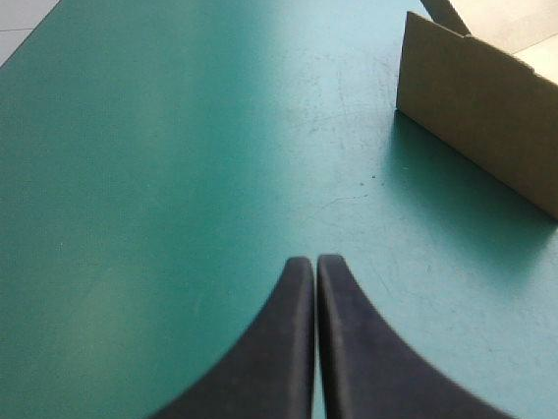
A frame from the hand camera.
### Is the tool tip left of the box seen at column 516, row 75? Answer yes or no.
yes

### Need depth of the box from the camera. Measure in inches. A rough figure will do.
13 in

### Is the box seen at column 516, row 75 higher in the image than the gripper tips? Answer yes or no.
yes

